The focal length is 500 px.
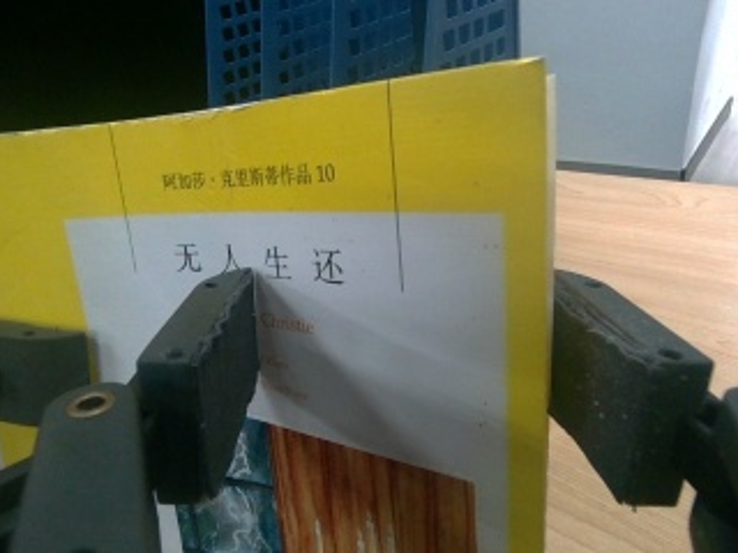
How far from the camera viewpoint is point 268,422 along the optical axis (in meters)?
0.098

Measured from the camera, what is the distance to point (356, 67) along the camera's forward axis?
37.0 centimetres

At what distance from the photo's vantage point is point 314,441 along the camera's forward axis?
0.315 feet

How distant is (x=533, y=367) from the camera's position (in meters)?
0.077

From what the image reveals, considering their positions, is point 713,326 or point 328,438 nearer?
point 328,438

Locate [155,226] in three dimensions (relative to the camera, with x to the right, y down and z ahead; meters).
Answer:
(-0.041, -0.010, 0.095)

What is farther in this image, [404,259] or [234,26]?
[234,26]

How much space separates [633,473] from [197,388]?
0.060 meters

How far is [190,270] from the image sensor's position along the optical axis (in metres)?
0.096

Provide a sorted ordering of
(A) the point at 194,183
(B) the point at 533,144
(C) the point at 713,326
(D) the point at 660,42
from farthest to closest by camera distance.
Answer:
(D) the point at 660,42
(C) the point at 713,326
(A) the point at 194,183
(B) the point at 533,144

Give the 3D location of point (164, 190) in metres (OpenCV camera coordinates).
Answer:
(-0.038, -0.016, 0.092)

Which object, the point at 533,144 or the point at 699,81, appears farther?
the point at 699,81

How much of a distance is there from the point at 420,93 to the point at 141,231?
0.060 meters

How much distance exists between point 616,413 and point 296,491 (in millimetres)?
63

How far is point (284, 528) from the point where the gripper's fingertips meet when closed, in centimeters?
6.3

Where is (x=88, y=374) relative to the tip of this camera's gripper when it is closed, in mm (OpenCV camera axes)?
(-70, 16, 1)

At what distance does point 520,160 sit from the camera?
7.0 centimetres

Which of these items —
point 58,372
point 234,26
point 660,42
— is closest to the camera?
point 58,372

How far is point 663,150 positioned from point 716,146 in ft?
1.222

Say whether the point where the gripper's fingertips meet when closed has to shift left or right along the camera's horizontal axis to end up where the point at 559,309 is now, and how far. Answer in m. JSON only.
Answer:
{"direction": "right", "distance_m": 0.026}

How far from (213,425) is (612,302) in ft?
0.212

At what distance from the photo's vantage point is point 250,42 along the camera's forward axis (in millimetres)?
477

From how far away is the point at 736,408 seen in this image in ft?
0.207

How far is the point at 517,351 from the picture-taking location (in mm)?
78

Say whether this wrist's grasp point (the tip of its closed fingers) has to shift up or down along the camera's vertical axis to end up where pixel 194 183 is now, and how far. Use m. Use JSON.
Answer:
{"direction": "up", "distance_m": 0.023}

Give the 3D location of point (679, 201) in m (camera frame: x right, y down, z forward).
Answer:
(0.271, -0.066, 0.445)
